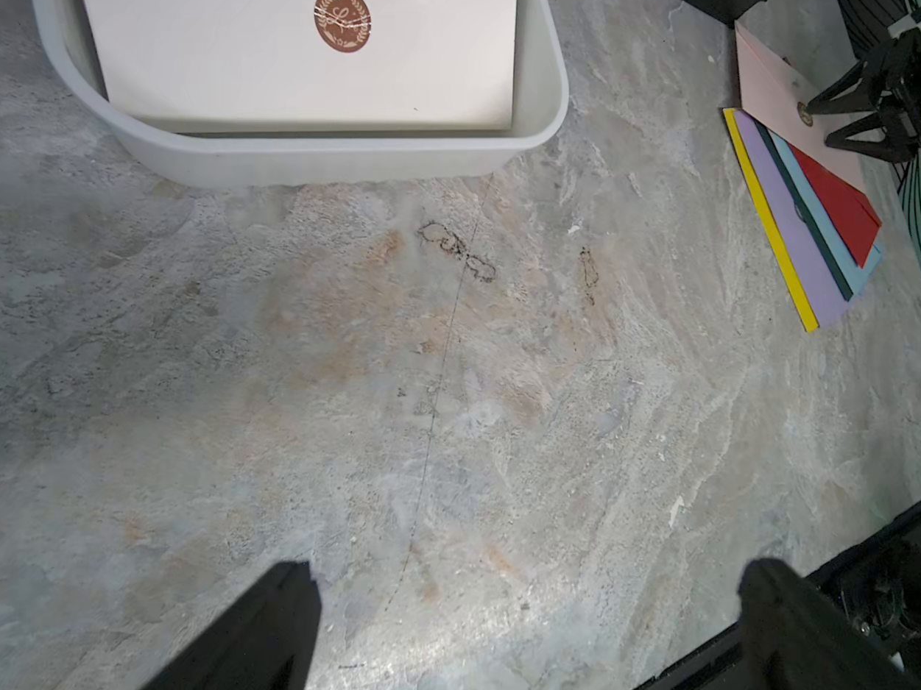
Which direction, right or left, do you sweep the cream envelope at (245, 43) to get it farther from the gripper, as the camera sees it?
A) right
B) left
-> B
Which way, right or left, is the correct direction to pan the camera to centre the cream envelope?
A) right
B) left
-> B
